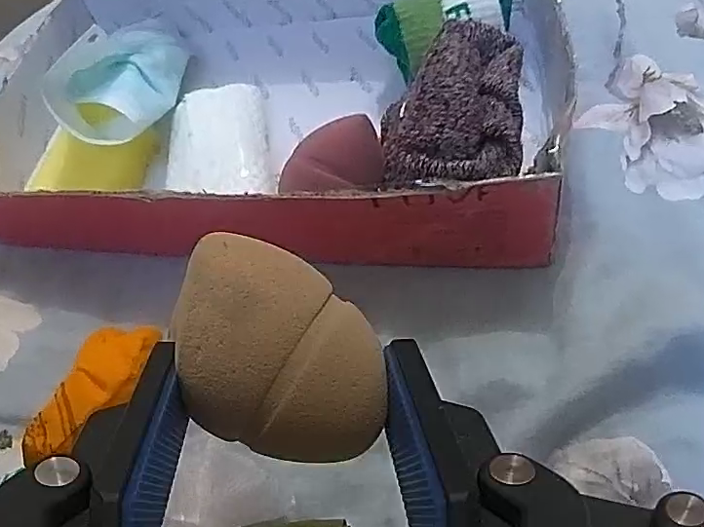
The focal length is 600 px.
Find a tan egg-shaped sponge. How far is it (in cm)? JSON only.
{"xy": [279, 354], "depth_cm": 10.3}
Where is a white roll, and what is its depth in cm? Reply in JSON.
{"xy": [220, 139], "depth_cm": 27.0}
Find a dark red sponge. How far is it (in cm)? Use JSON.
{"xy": [332, 159], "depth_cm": 21.4}
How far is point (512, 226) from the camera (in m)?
0.197
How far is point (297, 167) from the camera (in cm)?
22.1
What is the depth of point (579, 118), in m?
0.245
